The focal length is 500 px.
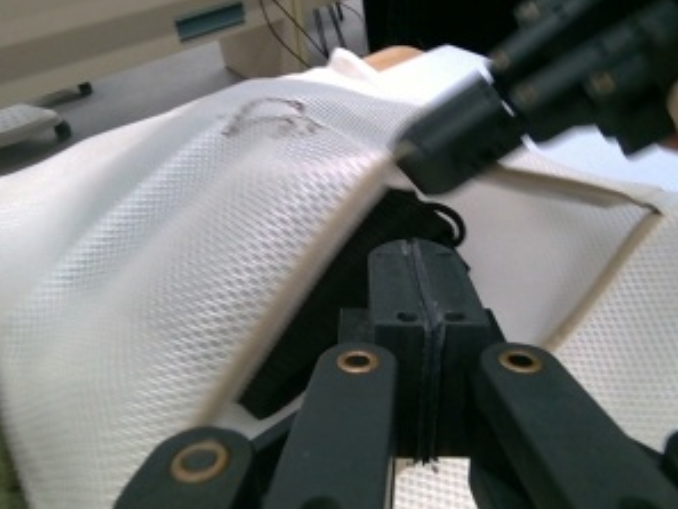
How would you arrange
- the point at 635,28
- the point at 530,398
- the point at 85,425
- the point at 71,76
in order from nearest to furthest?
the point at 530,398, the point at 635,28, the point at 85,425, the point at 71,76

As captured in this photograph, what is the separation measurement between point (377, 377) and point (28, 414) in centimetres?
23.1

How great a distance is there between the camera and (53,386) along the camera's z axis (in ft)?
0.76

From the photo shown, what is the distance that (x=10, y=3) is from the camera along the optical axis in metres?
1.15

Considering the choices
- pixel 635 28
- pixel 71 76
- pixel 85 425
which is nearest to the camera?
pixel 635 28

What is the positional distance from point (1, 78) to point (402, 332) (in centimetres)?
147.2

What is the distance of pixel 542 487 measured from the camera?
52 millimetres

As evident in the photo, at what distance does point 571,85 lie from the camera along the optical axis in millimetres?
143

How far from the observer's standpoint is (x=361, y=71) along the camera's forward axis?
0.49 m

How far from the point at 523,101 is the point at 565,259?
18.6 centimetres

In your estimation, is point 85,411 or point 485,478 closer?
point 485,478

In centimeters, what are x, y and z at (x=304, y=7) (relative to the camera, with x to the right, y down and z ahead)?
(-10.8, -78.6, 157.7)

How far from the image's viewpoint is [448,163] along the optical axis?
6.73 inches

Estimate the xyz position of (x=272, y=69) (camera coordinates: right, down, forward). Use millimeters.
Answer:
(-232, -653, 1755)

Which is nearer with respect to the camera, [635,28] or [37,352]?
[635,28]

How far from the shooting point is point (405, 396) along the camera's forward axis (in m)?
0.08

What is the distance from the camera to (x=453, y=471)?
0.22 m

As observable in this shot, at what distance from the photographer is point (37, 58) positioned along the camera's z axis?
1.24 metres

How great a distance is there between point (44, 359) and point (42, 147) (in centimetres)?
170.6

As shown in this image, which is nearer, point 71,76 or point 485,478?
point 485,478

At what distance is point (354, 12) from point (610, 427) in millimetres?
2120

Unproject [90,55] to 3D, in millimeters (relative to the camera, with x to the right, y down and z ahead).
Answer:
(-646, -518, 1308)

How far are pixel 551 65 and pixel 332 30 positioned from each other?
71.53 inches
